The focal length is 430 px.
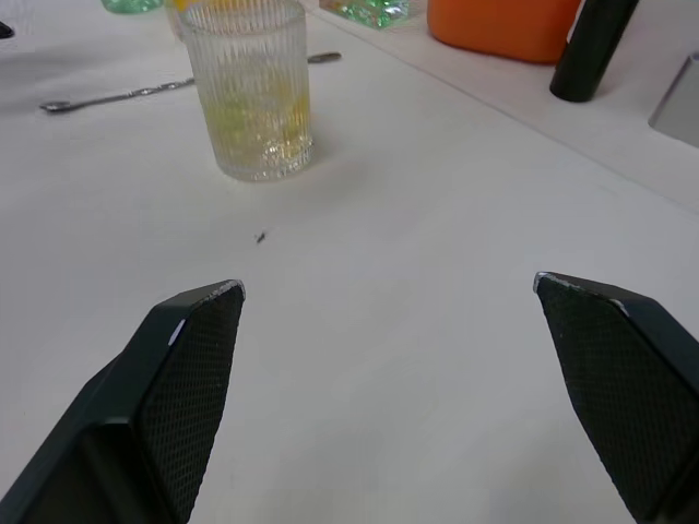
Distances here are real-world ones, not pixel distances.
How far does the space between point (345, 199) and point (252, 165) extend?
63mm

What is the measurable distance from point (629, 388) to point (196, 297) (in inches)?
3.02

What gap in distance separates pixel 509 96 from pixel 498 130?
0.193 ft

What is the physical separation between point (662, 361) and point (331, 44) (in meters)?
0.44

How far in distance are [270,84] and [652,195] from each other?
0.833 ft

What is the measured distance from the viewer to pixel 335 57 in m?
0.41

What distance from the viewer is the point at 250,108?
0.24m

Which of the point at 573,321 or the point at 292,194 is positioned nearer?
the point at 573,321

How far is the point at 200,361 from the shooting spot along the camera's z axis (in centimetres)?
7.5

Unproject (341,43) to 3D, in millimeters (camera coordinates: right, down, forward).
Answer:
(-7, -221, 436)

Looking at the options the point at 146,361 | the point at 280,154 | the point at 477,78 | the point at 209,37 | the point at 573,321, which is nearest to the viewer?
the point at 146,361

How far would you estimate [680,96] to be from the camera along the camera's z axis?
30.5 centimetres

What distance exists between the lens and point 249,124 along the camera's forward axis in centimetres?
25.3

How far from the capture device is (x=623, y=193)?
0.922ft

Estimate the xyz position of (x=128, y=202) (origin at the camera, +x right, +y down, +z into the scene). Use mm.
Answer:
(-135, -35, 264)

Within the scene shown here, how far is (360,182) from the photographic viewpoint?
0.28 m

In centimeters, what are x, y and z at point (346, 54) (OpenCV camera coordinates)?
(-0.1, -20.1, 41.8)

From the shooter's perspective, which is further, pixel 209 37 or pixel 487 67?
pixel 487 67

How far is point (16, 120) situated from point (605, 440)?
0.40m

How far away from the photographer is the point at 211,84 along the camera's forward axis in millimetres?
240

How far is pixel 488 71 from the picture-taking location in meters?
0.40

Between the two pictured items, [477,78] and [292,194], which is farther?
[477,78]

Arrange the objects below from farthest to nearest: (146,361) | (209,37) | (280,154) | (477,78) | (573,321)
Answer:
(477,78), (280,154), (209,37), (573,321), (146,361)
